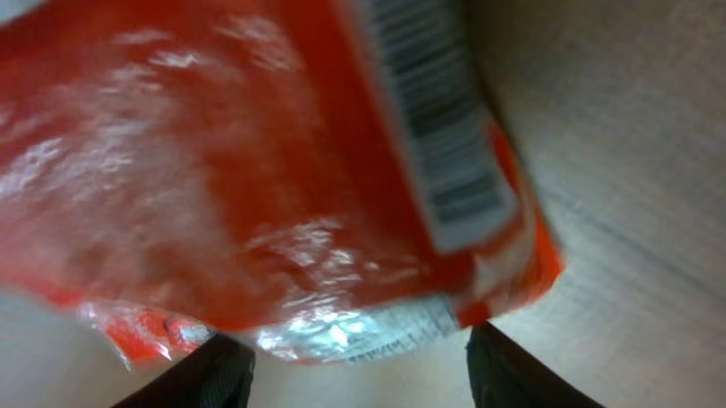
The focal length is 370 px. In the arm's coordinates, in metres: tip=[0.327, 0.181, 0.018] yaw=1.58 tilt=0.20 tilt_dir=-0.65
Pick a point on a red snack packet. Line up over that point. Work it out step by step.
Red snack packet: pixel (263, 185)
Going straight down, the gripper lands at: (369, 268)
Error right in the image ≈ -0.022 m
Error up in the image ≈ 0.040 m
Image right, in the arm's axes = (cos(yaw), sin(yaw)) = (cos(1.58), sin(1.58)) = (-0.009, 1.000)
Image up, in the arm's axes = (-sin(yaw), cos(yaw)) = (-1.000, -0.009)
Move = error right * image right + error up * image up = -0.022 * (-0.009, 1.000) + 0.040 * (-1.000, -0.009) = (-0.040, -0.022) m
New position = tip + move = (0.327, 0.181) + (-0.040, -0.022) = (0.287, 0.159) m
Length of the move = sqrt((-0.040)^2 + (-0.022)^2) = 0.046 m
Lined up already (within 0.02 m)? 0.046 >= 0.02, so no
